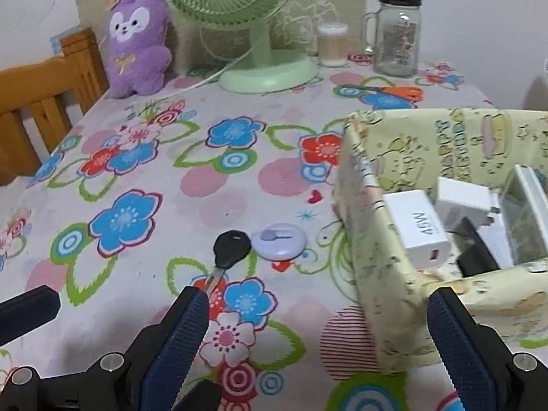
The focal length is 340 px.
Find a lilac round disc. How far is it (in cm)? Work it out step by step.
Pixel: (278, 240)
Opposite edges: (255, 249), (306, 236)
Apparent size = sqrt((306 - 255)^2 + (249 - 236)^2) = 53 px
Physical size ≈ 4.3 cm
Depth = focal length * physical size / apparent size = 340 * 4.3 / 53 = 27.6 cm
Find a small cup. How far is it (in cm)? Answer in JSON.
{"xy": [332, 44], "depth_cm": 56.4}
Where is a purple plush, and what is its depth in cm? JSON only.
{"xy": [137, 39], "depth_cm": 48.9}
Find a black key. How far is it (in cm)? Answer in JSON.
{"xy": [230, 249], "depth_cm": 27.1}
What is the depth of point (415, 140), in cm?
25.0
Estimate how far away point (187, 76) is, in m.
0.594
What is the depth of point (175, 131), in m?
0.432
